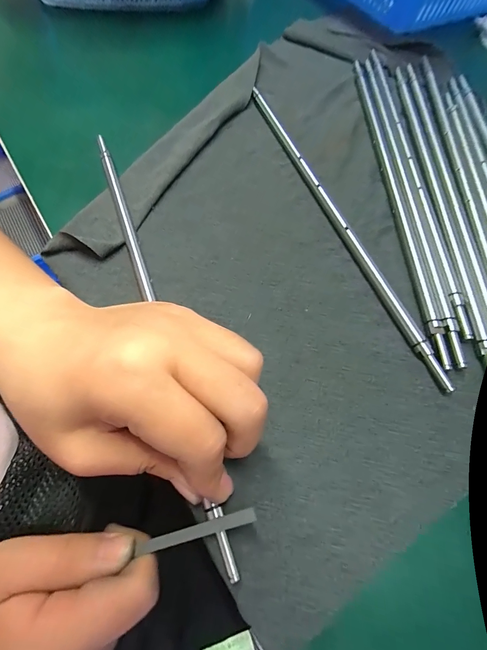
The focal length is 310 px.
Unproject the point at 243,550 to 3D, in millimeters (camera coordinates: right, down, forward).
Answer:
(0, 95, 130)

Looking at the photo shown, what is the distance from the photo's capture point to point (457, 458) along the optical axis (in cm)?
14.4

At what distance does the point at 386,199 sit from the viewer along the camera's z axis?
20.8cm

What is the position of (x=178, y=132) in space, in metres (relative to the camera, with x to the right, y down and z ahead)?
(-0.051, -0.149, 0.239)

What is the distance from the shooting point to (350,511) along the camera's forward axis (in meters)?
0.135

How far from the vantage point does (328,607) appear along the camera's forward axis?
12.1 cm

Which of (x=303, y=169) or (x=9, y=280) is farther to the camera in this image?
(x=303, y=169)

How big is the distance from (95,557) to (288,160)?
0.262 m

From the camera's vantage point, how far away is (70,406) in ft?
0.346

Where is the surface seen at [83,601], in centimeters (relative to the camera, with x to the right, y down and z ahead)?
(-6.4, 11.0, 12.3)

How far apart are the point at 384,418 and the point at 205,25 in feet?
1.337

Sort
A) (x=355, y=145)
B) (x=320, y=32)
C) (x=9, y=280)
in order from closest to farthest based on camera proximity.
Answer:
(x=9, y=280)
(x=355, y=145)
(x=320, y=32)

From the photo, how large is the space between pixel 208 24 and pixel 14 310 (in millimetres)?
359

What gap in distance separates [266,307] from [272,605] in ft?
0.440

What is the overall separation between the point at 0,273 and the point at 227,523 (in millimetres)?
160

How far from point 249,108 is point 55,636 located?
338 millimetres

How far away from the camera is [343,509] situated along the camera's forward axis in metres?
0.136

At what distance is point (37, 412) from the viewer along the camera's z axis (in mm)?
113

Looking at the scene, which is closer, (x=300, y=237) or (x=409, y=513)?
(x=409, y=513)

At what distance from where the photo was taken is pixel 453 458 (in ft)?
0.471

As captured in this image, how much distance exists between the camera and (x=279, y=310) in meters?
0.178

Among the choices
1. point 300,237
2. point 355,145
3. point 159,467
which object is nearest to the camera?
point 159,467

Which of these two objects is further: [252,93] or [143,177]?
[252,93]
